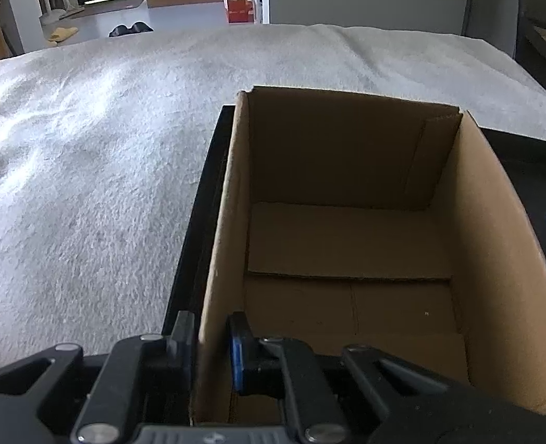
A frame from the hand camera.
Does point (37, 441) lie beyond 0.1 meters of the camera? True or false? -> false
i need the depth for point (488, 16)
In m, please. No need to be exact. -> Depth: 1.25 meters.
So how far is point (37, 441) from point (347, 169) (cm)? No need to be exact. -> Close to 23 centimeters.
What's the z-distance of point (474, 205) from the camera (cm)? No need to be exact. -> The camera is 20 centimeters from point (474, 205).
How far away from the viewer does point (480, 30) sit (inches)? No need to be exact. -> Around 53 inches.
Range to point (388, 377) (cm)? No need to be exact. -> Around 9 centimeters.
